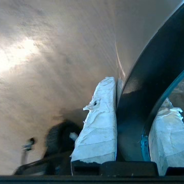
### What's the distance from my viewpoint to the spot at pixel (x=4, y=41) in mm? Number only.
501

### Say the depth of the spot at pixel (x=69, y=60). Answer in mm. Number only.
494

### What's the distance to the spot at pixel (x=0, y=119) from the camera position in mm? Number only.
726

